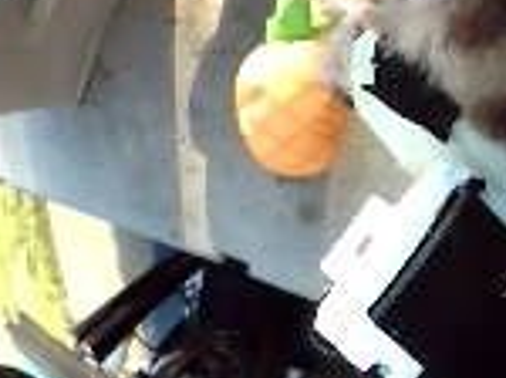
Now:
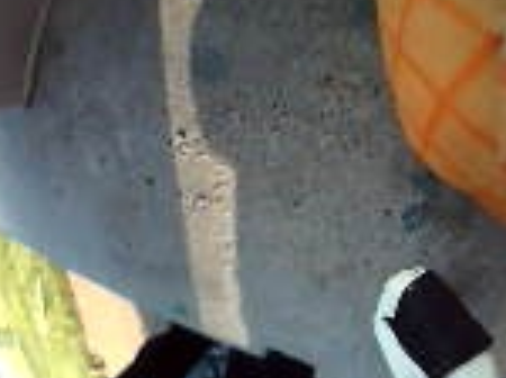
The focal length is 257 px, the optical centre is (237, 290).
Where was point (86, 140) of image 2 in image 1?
[125, 135]
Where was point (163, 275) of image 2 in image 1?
[165, 213]
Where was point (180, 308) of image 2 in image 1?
[173, 234]
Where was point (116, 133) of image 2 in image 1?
[144, 133]
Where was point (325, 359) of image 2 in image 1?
[251, 257]
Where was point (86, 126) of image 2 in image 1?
[125, 127]
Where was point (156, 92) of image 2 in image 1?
[170, 118]
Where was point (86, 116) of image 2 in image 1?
[126, 121]
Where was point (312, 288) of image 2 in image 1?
[241, 215]
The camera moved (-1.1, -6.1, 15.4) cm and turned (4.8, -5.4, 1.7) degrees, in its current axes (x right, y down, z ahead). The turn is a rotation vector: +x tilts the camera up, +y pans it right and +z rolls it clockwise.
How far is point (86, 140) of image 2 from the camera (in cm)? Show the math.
In image 1: (125, 135)
Lens distortion: too large to triangulate
Depth by eye ~ 15.1 cm
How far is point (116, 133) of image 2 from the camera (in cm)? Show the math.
In image 1: (144, 133)
Lens distortion: too large to triangulate
Depth by eye ~ 13.8 cm
